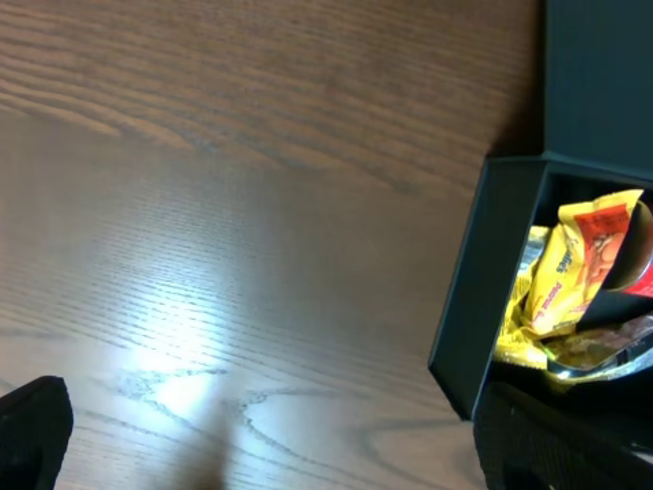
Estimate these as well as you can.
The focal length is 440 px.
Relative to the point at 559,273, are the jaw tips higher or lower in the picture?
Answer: lower
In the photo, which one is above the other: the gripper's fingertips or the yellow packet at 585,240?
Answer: the yellow packet at 585,240
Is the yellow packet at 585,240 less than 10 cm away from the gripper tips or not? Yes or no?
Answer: no
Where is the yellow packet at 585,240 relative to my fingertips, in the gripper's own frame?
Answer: right 22.1 cm / down 5.9 cm / forward 20.6 cm
